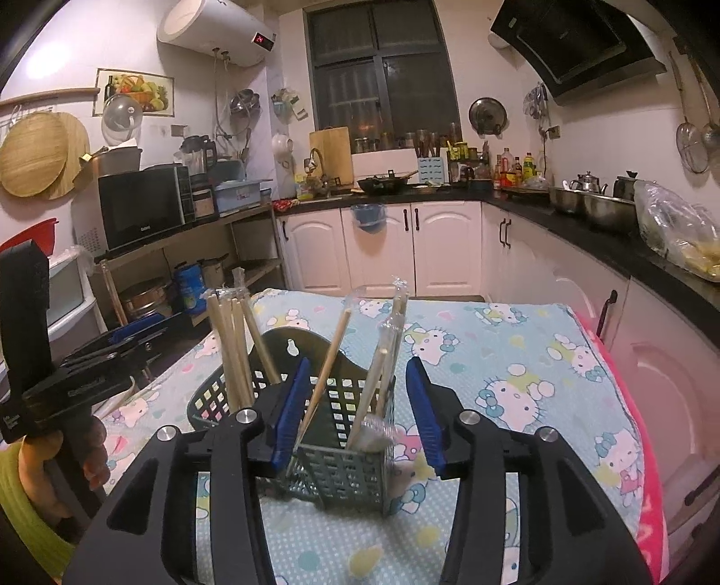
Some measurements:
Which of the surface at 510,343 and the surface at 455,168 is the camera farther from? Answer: The surface at 455,168, I'd say.
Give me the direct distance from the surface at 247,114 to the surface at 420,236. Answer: Roughly 1.52 meters in a straight line.
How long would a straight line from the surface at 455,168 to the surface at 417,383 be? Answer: It comes to 2.04 meters.
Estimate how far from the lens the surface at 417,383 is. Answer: I'd estimate 0.10 meters.
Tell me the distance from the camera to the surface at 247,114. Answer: Its depth is about 1.58 meters.
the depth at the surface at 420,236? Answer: Somewhere near 1.56 meters.
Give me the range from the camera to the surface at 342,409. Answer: Around 0.25 meters.
